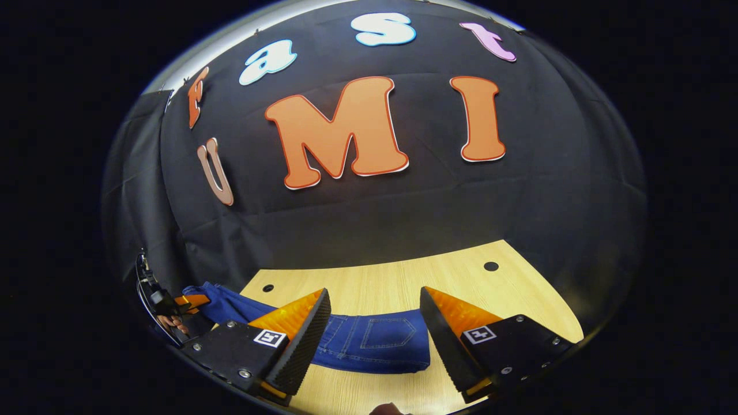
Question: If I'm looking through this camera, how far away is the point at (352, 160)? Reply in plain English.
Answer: The estimated depth of the point at (352, 160) from the camera is 19.2 in.

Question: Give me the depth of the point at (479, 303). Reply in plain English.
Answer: The distance between the lens and the point at (479, 303) is 15.4 in.

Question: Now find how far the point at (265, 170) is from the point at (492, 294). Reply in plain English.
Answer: distance from the point at (492, 294) to the point at (265, 170) is roughly 32.2 in

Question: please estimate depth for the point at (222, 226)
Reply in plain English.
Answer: From the viewpoint of this photo, the point at (222, 226) is 23.6 in away.

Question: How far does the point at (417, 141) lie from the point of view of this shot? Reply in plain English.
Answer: Seen from the camera, the point at (417, 141) lies at a depth of 17.9 in.

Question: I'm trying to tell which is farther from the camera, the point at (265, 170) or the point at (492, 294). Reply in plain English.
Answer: Comparing how far the point at (265, 170) and the point at (492, 294) are from the camera, the farther is the point at (265, 170).

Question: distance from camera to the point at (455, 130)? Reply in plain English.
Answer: The camera depth at the point at (455, 130) is 16.9 in.

